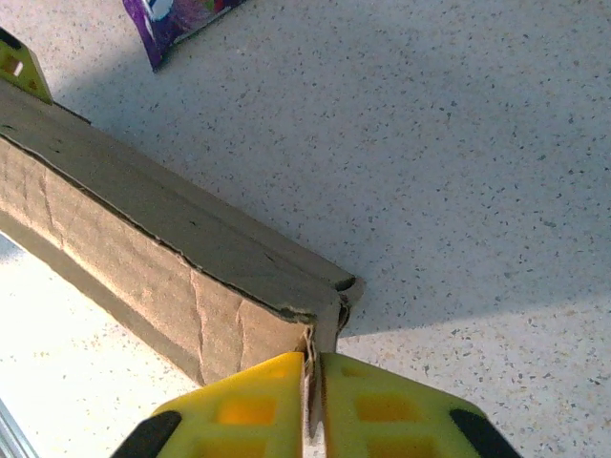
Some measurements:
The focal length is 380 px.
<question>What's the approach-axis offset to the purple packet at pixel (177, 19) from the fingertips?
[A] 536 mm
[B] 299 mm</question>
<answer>B</answer>
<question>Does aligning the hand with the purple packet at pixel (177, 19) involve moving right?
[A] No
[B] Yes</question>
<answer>A</answer>
